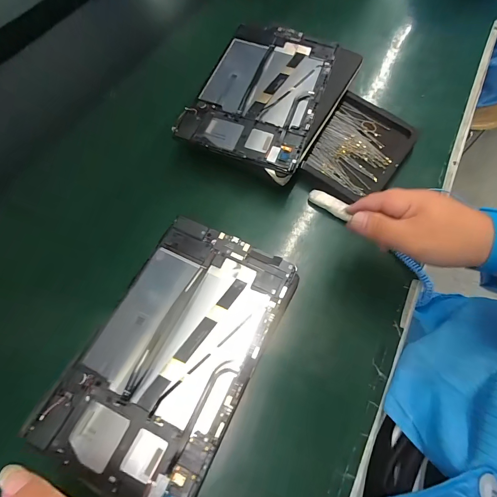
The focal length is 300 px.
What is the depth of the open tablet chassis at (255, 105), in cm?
40.0
